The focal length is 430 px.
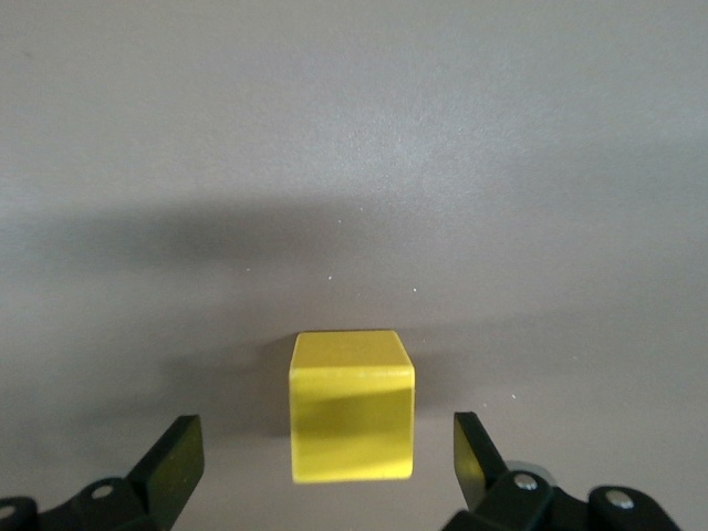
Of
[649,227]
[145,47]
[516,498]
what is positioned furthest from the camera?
[649,227]

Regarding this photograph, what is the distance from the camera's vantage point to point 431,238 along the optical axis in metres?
0.205

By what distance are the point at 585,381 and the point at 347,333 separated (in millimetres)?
129

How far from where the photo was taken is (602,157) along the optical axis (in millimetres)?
204

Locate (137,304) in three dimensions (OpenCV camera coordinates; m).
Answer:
(-0.103, 0.018, 0.201)

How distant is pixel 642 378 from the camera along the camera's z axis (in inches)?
8.87

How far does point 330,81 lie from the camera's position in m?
0.190

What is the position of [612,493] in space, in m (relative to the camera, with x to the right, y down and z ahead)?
(0.059, 0.052, 0.098)

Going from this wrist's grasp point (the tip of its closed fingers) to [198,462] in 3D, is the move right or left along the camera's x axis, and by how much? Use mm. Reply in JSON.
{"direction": "left", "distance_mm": 43}

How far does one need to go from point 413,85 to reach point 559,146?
7.5 cm

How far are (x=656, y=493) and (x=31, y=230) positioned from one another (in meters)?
0.350

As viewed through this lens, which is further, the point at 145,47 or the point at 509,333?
the point at 509,333

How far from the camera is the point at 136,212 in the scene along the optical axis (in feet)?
0.637

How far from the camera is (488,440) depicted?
0.420ft

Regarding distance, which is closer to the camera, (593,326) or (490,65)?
(490,65)

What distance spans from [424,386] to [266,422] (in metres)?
0.082

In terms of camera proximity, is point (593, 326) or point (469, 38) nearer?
point (469, 38)

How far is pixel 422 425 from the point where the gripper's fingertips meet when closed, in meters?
0.076

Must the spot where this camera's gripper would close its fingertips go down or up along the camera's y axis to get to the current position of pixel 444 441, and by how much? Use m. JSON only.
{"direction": "down", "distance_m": 0.032}

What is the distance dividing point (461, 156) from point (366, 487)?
0.175m

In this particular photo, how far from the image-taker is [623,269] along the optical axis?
214mm

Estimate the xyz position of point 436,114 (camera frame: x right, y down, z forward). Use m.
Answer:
(0.036, -0.070, 0.196)

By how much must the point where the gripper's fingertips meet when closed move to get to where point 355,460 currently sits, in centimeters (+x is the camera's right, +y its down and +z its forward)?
(1.0, 1.6, 0.2)

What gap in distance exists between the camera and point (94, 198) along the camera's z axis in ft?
0.630

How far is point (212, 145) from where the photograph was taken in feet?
0.628

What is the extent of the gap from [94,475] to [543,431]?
233 millimetres

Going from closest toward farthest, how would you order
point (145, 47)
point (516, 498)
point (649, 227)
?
point (516, 498) → point (145, 47) → point (649, 227)
